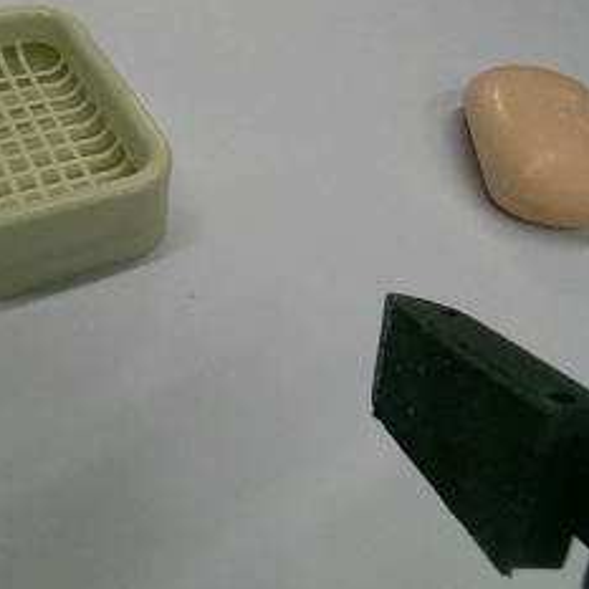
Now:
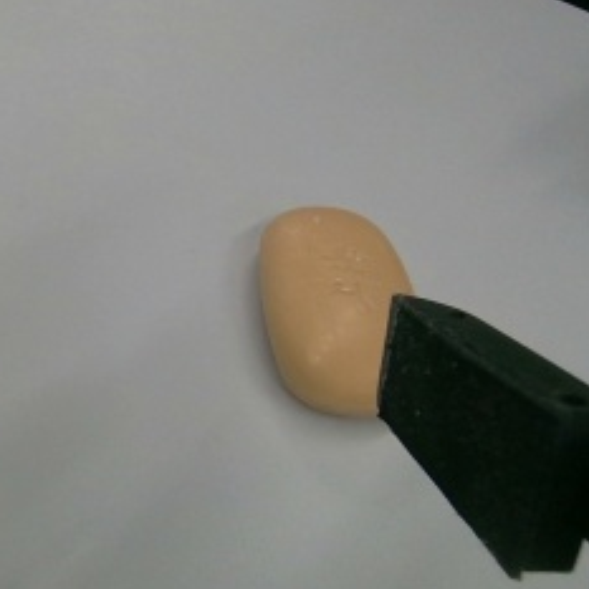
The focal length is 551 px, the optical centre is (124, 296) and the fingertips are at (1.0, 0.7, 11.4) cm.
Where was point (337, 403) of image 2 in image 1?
[555, 211]
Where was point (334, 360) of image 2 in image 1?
[553, 172]
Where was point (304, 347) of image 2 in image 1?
[520, 165]
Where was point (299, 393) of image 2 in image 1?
[512, 209]
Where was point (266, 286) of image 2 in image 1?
[475, 124]
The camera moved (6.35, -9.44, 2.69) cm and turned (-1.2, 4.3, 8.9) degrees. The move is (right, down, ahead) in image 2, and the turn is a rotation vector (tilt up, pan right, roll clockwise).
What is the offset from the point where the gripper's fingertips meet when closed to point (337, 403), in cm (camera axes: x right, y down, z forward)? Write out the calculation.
Same point in image 1: (555, 211)
Lens distortion: small
Corrected for the turn = (555, 211) rotated by (1.2, -4.3, -8.9) degrees = (476, 144)
Shift in y = 144 − 403 = -259 px
Pixels from centre = 144 − 296 = -152 px
Depth = (focal length × move down − pixels from centre × move ahead) / shift = (551 × (-9.44) − (-152) × 2.69) / (-259) = (-5201.44 − (-408.88)) / (-259) = -4792.56 / (-259) = 18.5 cm
Right of the camera = (x − centre x) × depth / focal length = (337 − 124) × 18.5 / 551 = 7.2 cm
Down from the camera = (y − centre y) × depth / focal length = (403 − 296) × 18.5 / 551 = 3.6 cm
From the fingertips = (right, down, depth) − fingertips = (7.2, 3.6, 18.5) − (1.0, 0.7, 11.4) = (6.2, 2.9, 7.1) cm
Between the fingers? no
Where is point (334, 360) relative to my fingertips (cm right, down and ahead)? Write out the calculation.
Same point in image 1: (553, 172)
Lens distortion: small
Corrected for the turn = (553, 172) rotated by (1.2, -4.3, -8.9) degrees = (469, 108)
Shift in y = 108 − 360 = -252 px
Pixels from centre = 108 − 296 = -188 px
Depth = (focal length × move down − pixels from centre × move ahead) / shift = (551 × (-9.44) − (-188) × 2.69) / (-252) = (-5201.44 − (-505.72)) / (-252) = -4695.72 / (-252) = 18.6 cm
Right of the camera = (x − centre x) × depth / focal length = (334 − 124) × 18.6 / 551 = 7.1 cm
Down from the camera = (y − centre y) × depth / focal length = (360 − 296) × 18.6 / 551 = 2.2 cm
From the fingertips = (right, down, depth) − fingertips = (7.1, 2.2, 18.6) − (1.0, 0.7, 11.4) = (6.1, 1.5, 7.2) cm
Between the fingers? no
